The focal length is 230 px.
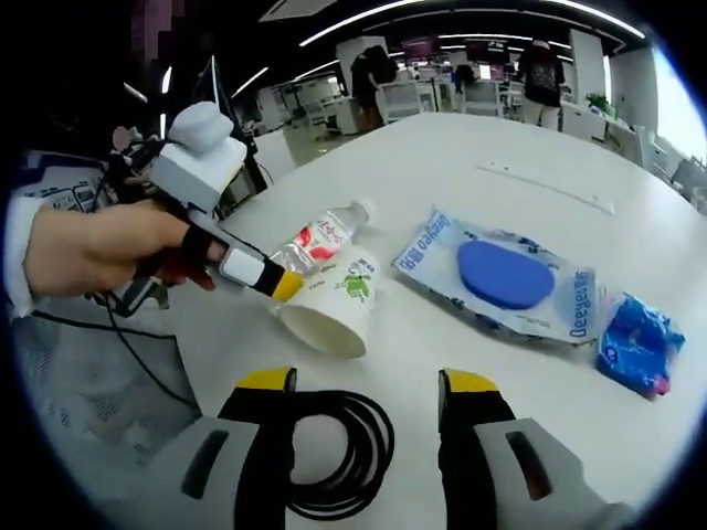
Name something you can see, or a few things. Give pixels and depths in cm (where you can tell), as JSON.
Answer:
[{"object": "bottle", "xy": [320, 237], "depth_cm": 24.2}, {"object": "small crumpled blue packet", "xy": [637, 342]}]

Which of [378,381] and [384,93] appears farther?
[384,93]

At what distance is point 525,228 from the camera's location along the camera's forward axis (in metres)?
0.250

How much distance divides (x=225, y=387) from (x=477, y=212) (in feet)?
1.243

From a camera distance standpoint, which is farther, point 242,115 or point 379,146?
point 242,115

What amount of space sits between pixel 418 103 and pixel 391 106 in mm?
330

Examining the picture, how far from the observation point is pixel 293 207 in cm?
43.0

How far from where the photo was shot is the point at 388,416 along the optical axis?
150 mm

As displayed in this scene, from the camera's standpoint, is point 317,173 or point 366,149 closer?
point 317,173

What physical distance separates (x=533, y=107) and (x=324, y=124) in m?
3.830

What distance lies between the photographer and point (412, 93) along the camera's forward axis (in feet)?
7.128

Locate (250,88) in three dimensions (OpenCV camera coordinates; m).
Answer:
(-2.667, -4.217, 3.729)

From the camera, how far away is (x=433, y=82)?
2.456 m

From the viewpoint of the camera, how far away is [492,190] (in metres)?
0.325

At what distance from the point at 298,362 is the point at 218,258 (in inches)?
4.77

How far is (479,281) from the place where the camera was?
0.661 ft

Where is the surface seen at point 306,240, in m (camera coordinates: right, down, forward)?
(-0.060, -0.030, 0.237)

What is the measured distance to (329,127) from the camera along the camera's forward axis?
13.036 ft
